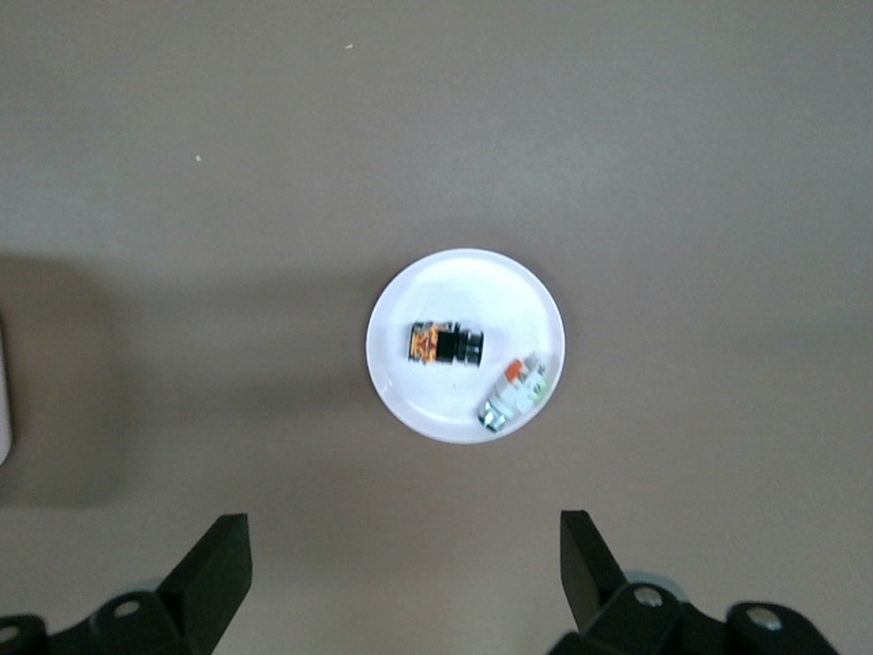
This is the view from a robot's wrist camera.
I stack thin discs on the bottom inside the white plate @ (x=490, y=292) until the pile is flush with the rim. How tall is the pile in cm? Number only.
1.4

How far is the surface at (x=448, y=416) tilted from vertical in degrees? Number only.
73

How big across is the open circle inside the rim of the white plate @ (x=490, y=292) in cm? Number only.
17.6

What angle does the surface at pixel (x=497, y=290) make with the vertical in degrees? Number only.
86

